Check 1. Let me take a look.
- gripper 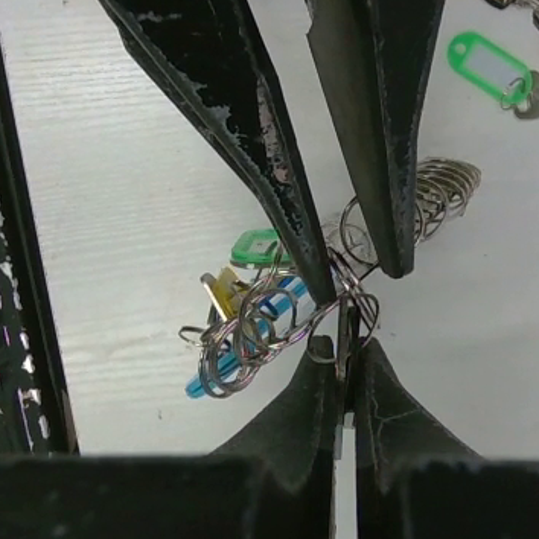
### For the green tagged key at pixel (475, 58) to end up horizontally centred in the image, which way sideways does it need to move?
left

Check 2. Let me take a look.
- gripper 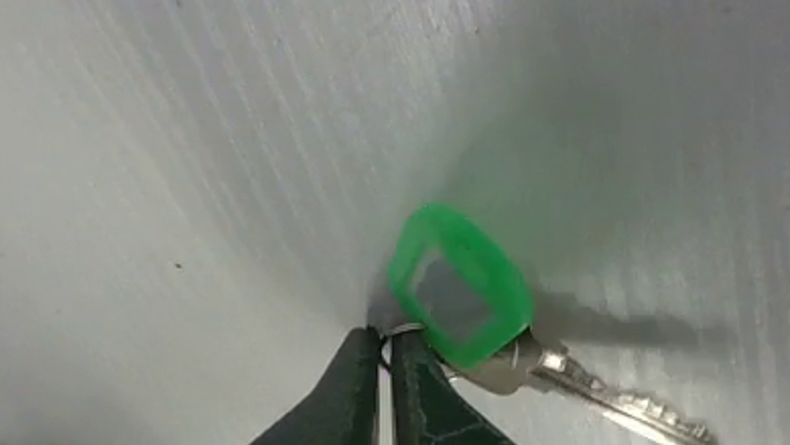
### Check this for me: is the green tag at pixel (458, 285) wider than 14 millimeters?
yep

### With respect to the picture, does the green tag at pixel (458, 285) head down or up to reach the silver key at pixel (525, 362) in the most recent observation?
down

